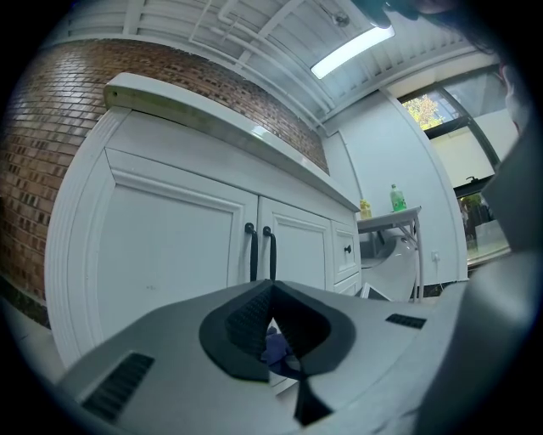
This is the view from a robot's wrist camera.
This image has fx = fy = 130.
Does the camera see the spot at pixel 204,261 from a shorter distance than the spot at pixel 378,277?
yes
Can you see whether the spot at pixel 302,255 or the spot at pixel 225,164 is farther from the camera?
the spot at pixel 302,255
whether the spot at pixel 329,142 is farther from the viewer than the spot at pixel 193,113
yes
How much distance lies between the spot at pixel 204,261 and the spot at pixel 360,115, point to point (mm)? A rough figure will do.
around 2642 mm
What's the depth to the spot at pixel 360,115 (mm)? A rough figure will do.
around 1493 mm
